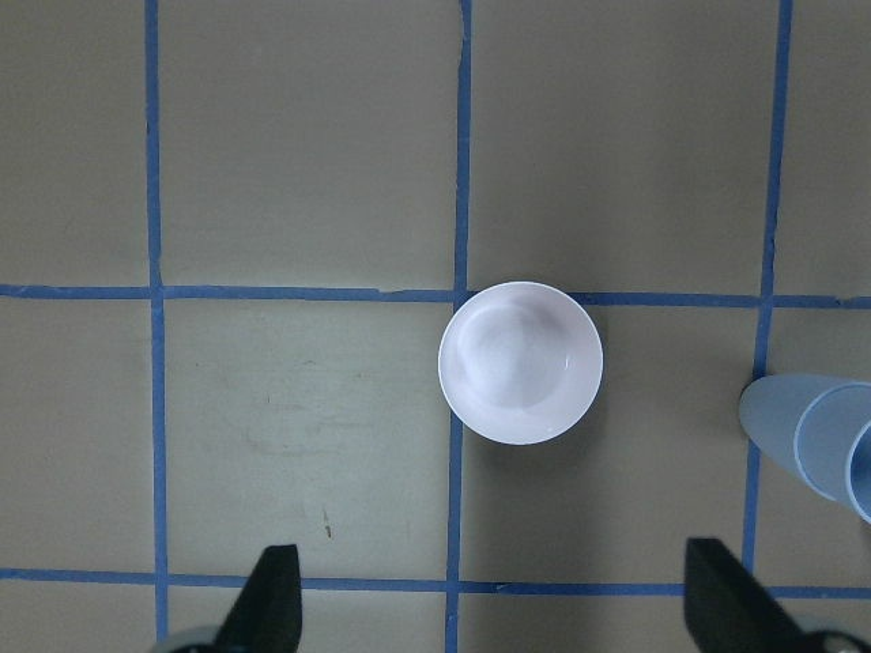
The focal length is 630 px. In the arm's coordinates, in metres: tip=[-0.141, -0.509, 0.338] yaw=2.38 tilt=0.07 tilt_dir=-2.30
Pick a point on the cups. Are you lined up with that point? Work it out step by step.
Cups: at (817, 434)
Where the gripper would land: (460, 385)
Gap right in the image ≈ 0.214 m
Gap up in the image ≈ -0.021 m
Image right, in the arm's axes = (cos(yaw), sin(yaw)) = (cos(2.38), sin(2.38)) = (-0.724, 0.690)
Image up, in the arm's axes = (-sin(yaw), cos(yaw)) = (-0.690, -0.724)
Move = gap right * image right + gap up * image up = 0.214 * (-0.724, 0.690) + (-0.021) * (-0.690, -0.724) = (-0.140, 0.163) m
New position = tip + move = (-0.141, -0.509) + (-0.140, 0.163) = (-0.281, -0.346) m
Length of the move = sqrt((-0.140)^2 + 0.163^2) = 0.215 m
Lined up (within 0.02 m)? 0.215 >= 0.02, so no
